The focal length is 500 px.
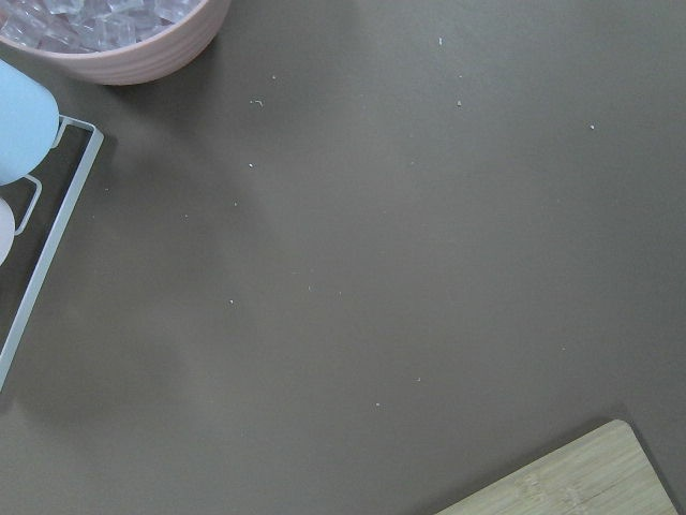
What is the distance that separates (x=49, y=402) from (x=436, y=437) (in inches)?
11.18

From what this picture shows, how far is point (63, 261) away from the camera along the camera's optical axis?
384 millimetres

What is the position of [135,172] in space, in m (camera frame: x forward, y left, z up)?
(0.399, 0.166, 0.071)

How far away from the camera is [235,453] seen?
1.181 ft

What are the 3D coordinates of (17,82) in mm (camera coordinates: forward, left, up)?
(292, 192, 105)

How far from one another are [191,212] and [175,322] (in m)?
0.086

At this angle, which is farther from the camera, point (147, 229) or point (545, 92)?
point (545, 92)

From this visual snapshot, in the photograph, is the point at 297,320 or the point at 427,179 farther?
the point at 427,179

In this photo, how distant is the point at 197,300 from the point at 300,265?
83mm

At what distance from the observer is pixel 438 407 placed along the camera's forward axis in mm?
370

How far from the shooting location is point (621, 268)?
0.396 metres

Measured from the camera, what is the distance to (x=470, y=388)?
1.226ft

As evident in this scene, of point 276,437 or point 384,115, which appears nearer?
point 276,437

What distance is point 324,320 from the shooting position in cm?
38.1

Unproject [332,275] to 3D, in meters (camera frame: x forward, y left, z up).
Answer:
(0.388, 0.008, -0.011)

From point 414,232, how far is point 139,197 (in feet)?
0.719

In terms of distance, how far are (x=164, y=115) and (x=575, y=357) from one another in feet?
1.241

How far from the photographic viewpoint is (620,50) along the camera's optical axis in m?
0.435

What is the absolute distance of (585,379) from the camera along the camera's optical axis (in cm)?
37.8

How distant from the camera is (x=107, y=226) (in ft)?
1.279

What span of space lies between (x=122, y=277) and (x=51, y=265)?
55 millimetres
